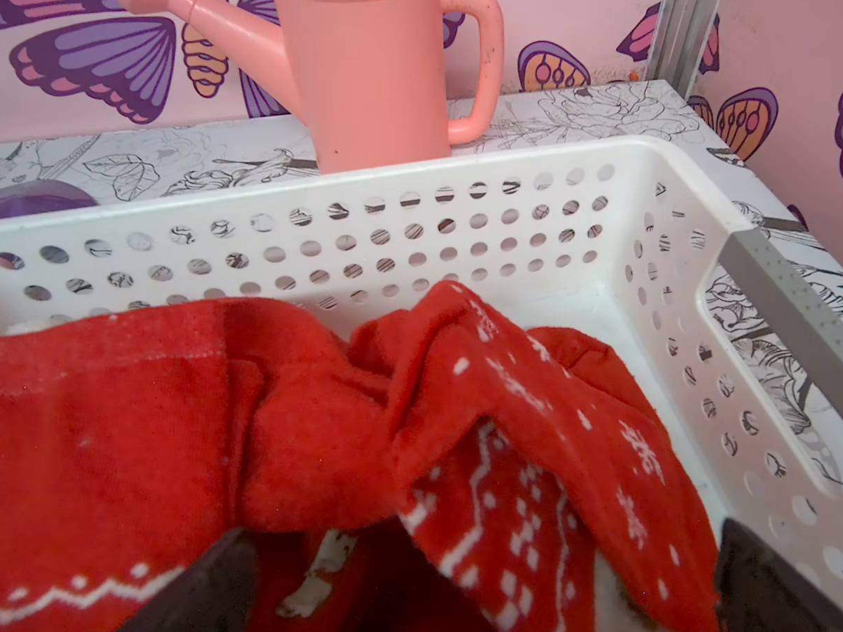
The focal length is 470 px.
Prompt: What's the fingertip-to-target distance if the target is the white basket near (587, 234)?
Options: 44 millimetres | 328 millimetres | 86 millimetres | 168 millimetres
Response: 168 millimetres

